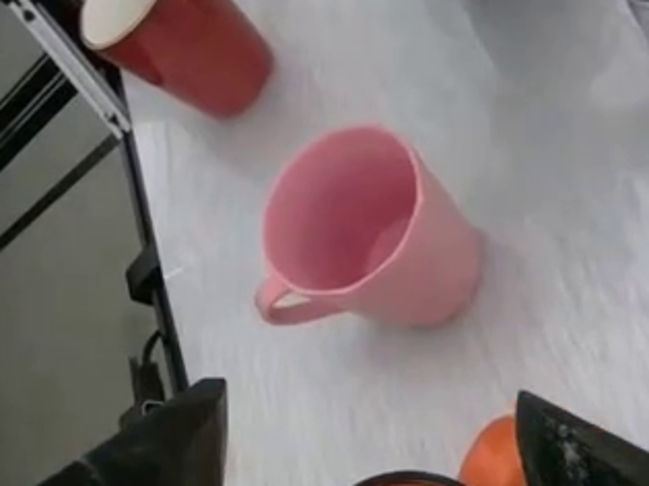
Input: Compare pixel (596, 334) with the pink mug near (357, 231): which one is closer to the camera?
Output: pixel (596, 334)
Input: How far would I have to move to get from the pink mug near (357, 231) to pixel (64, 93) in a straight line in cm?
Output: 46.2 centimeters
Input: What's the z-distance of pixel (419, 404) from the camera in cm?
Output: 36.8 centimeters
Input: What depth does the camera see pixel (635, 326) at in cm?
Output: 32.0 centimeters
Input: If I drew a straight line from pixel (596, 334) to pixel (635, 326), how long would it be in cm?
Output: 1.8 centimeters
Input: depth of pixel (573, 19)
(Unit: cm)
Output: 39.4 centimeters
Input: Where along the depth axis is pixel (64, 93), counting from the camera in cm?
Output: 70.9 centimeters
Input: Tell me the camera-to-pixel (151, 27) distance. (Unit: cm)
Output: 44.1 centimeters
